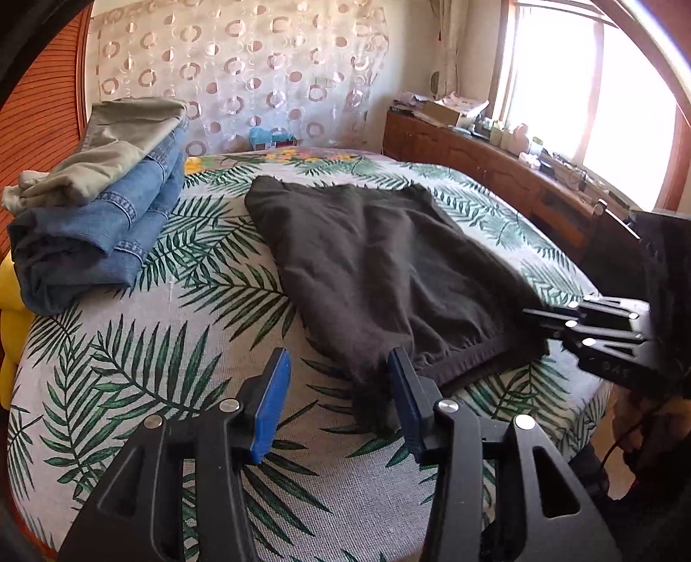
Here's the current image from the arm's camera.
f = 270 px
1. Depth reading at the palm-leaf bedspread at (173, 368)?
Approximately 0.133 m
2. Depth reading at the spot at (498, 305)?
Approximately 0.179 m
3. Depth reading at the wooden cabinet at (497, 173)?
Approximately 1.206 m
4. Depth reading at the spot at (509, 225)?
Approximately 0.332 m
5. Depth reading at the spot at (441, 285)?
Approximately 0.188 m
